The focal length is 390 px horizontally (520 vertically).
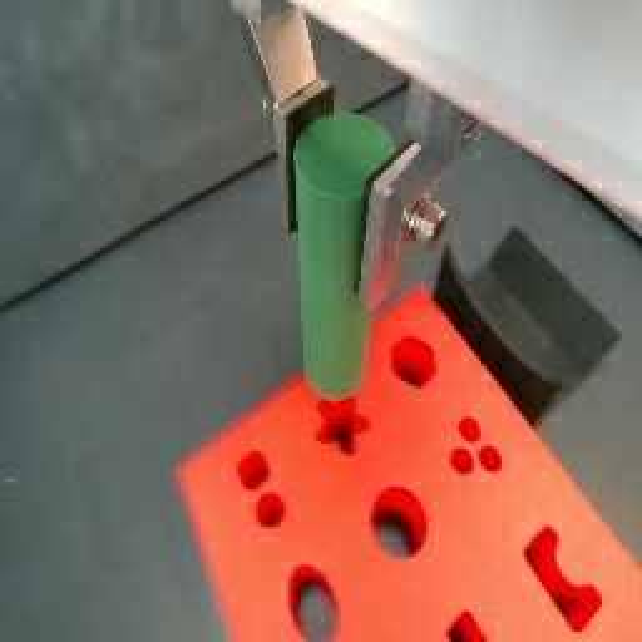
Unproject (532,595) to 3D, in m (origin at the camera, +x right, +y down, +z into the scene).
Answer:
(0.133, 0.124, 0.236)

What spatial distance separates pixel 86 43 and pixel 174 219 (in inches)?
6.21

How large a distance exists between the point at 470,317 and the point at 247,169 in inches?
11.83

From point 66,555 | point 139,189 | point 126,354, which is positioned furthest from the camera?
point 139,189

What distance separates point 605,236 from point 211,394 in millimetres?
424

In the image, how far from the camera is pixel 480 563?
24.5cm

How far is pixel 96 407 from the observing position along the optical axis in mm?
360

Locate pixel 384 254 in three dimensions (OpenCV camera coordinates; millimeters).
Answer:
(22, -16, 121)

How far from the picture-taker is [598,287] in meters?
0.388

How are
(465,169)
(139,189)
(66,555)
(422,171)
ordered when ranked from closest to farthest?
(422,171), (66,555), (139,189), (465,169)

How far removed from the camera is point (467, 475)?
0.269 metres

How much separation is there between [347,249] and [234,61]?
41.1cm

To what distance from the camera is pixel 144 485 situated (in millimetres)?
326

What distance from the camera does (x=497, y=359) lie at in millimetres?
314

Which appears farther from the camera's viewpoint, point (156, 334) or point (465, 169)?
point (465, 169)

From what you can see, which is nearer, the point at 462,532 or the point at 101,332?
the point at 462,532

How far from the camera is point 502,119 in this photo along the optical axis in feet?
0.226

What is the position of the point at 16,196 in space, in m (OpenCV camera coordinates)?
(-0.307, -0.099, 0.402)

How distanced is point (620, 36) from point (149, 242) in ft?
1.494

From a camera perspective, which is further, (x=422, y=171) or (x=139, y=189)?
(x=139, y=189)

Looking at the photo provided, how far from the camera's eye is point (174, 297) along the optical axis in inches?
16.13

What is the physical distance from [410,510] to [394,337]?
10.0 cm

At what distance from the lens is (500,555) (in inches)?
9.68
